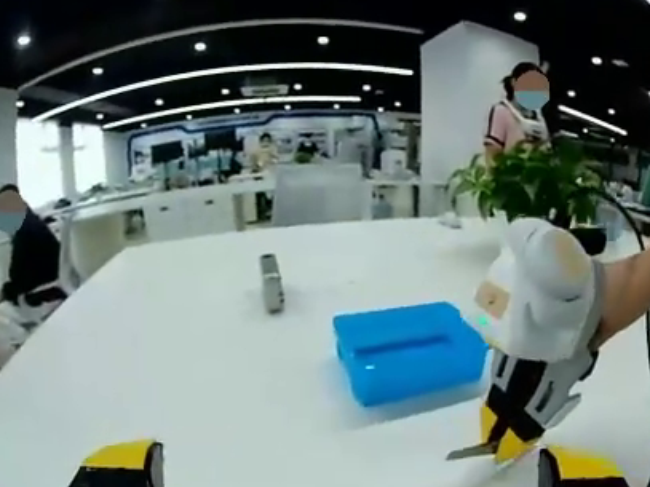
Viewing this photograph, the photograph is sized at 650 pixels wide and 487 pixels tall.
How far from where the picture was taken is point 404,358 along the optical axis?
15.95 inches

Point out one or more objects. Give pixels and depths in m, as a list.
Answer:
- blue container (406, 350): 0.423 m
- tweezers (473, 452): 0.225 m
- potted plant (526, 184): 0.619 m

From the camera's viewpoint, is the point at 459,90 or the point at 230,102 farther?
the point at 230,102

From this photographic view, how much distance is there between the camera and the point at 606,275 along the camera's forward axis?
158 mm

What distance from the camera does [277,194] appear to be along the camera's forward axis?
5.717ft

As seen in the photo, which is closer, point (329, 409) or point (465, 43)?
point (329, 409)

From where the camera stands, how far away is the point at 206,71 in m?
4.10

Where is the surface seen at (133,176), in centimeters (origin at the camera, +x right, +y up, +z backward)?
(-312.8, 117.5, -480.8)

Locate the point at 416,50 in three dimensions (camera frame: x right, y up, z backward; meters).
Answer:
(1.202, 2.784, -4.094)

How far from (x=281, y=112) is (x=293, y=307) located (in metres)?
5.22

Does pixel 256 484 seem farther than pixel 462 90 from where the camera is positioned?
No

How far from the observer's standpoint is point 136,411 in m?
0.32

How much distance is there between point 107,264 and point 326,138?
183.23 inches

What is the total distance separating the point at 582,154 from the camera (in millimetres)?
594

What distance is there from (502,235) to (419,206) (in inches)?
110.16

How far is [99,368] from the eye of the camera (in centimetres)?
39.7

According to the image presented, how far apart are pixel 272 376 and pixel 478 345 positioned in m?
0.26

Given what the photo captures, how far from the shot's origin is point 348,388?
360 millimetres
